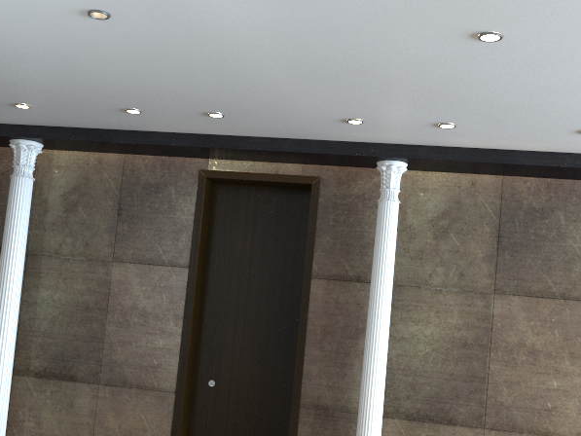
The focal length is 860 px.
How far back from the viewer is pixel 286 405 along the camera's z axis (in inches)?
270

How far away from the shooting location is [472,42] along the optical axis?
14.1 ft

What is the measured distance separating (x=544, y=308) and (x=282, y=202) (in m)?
2.18

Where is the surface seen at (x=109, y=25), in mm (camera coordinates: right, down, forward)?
(-934, -990, 4461)

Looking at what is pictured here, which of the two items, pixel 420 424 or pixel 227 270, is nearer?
pixel 420 424

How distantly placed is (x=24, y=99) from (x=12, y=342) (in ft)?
6.46

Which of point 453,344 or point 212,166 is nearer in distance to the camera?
point 453,344

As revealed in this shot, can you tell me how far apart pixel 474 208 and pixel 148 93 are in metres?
2.65

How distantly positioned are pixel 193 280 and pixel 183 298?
0.16 metres

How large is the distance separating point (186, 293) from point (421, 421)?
2.07m

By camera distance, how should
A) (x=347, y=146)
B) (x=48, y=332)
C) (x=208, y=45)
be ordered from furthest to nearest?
(x=48, y=332), (x=347, y=146), (x=208, y=45)

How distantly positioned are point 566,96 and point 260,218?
284 centimetres

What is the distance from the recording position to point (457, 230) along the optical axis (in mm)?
6678

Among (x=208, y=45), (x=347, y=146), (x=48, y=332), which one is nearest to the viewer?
(x=208, y=45)

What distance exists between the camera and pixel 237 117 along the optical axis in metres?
6.03

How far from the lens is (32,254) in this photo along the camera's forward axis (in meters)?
7.06

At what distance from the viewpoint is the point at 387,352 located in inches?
259

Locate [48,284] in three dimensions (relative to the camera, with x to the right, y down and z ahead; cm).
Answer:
(-200, 55, 700)

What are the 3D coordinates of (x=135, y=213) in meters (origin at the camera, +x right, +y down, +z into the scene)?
(-1.27, -0.04, 7.01)

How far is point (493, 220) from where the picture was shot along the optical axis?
6.66 metres

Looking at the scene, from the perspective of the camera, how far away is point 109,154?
712 cm

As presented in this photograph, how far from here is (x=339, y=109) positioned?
564cm

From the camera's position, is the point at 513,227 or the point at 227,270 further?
the point at 227,270
